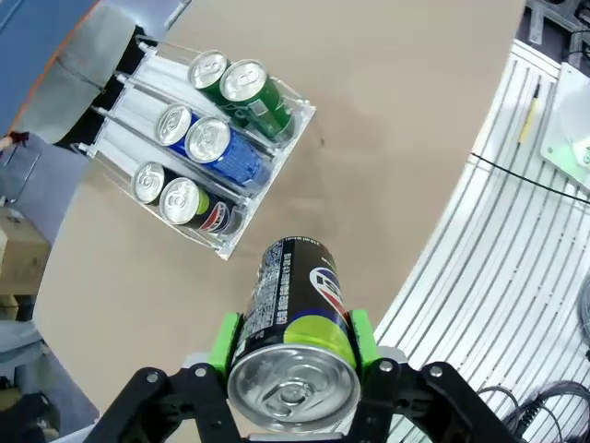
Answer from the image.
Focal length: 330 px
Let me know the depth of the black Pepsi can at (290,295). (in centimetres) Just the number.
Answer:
13.2
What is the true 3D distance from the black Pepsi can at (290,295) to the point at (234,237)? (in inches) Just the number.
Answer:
12.9
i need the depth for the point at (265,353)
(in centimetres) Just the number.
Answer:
10.4
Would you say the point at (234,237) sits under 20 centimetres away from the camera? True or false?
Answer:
False.
